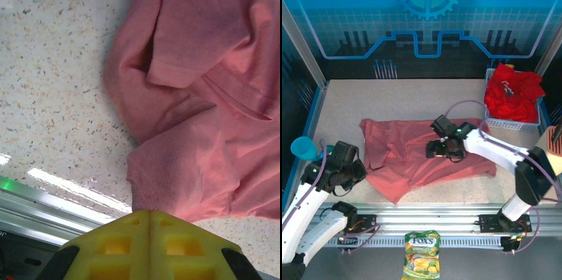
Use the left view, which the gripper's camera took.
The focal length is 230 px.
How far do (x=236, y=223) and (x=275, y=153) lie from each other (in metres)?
0.105

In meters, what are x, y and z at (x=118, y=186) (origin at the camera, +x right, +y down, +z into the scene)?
(-0.023, 0.049, 0.239)

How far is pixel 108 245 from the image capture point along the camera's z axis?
0.071 meters

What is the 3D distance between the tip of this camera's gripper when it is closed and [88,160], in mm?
143

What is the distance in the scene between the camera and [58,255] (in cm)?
6.1

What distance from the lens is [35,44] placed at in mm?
192

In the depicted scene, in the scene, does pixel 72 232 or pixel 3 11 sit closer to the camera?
pixel 3 11

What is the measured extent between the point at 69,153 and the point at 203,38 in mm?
166

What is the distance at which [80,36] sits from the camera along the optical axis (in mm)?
200

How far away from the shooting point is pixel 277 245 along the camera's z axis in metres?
0.331

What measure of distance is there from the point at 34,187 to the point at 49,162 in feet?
0.089

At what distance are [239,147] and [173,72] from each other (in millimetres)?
131

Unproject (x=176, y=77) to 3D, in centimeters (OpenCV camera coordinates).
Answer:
(3.4, -5.7, 20.9)

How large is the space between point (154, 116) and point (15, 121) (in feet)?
0.407

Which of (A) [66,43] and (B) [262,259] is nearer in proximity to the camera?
(A) [66,43]

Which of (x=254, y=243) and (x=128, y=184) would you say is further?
(x=254, y=243)

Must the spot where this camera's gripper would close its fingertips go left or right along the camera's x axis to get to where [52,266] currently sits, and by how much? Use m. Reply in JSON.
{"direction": "left", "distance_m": 0.025}

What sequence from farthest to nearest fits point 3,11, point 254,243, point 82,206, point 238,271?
point 254,243 → point 82,206 → point 3,11 → point 238,271

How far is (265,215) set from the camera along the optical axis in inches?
11.78

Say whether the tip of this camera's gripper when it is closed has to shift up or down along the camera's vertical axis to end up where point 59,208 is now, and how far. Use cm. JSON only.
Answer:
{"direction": "down", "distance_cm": 3.5}

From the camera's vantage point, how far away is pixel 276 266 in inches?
13.41

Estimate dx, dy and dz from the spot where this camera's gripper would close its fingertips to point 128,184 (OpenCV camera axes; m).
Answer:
(-0.016, 0.013, 0.149)

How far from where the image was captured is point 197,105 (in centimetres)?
22.4

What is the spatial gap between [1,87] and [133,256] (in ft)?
0.622

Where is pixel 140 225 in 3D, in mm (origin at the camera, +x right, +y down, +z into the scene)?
(0, 29, 76)

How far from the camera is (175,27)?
0.658 feet

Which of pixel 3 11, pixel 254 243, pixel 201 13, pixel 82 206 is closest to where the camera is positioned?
pixel 3 11
